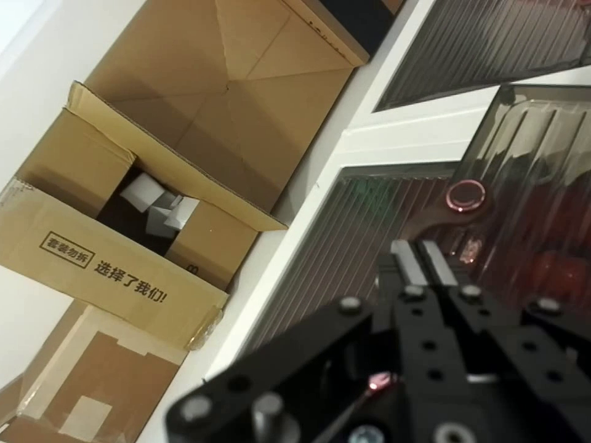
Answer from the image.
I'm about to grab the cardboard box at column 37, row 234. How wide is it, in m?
0.494 m wide.

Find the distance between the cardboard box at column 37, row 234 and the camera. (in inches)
That's 34.7 in.

